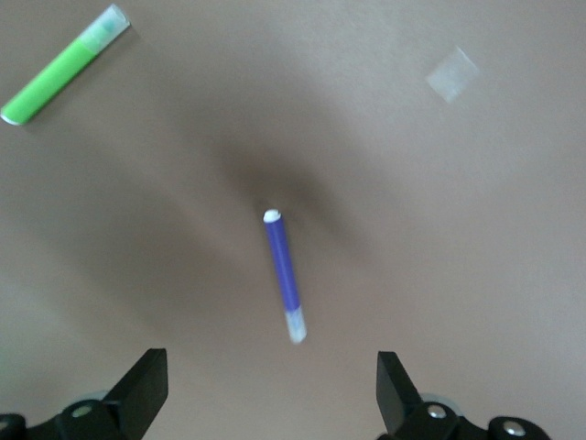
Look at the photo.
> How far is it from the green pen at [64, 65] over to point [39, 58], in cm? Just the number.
1.7
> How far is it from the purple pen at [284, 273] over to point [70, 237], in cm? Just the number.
18.8
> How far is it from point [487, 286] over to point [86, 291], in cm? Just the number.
35.7
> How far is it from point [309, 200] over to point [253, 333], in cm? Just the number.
14.1
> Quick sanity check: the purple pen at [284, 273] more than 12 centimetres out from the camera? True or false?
true
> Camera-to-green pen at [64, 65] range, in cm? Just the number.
24.6
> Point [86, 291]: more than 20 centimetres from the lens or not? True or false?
true
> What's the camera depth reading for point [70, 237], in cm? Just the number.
30.4
